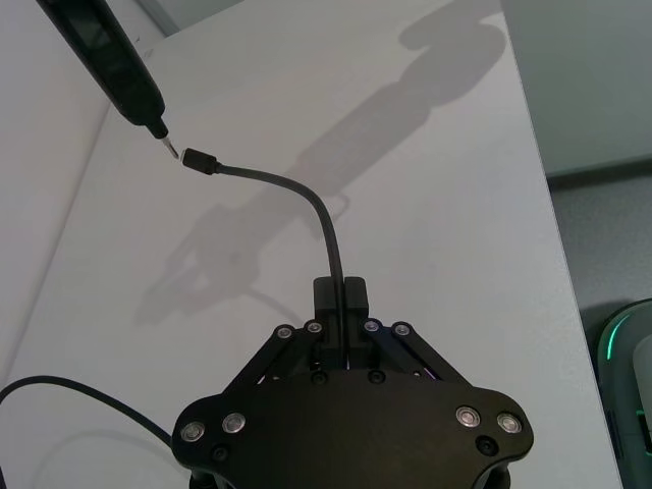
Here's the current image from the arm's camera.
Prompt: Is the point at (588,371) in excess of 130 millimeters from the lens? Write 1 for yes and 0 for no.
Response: 1

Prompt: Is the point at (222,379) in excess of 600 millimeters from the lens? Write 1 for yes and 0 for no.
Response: 0

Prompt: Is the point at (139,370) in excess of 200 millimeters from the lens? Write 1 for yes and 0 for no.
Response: 1

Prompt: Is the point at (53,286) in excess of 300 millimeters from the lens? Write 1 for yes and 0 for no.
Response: 1

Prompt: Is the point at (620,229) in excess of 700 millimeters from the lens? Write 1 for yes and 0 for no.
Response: 1

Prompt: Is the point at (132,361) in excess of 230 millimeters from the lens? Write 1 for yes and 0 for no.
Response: 1

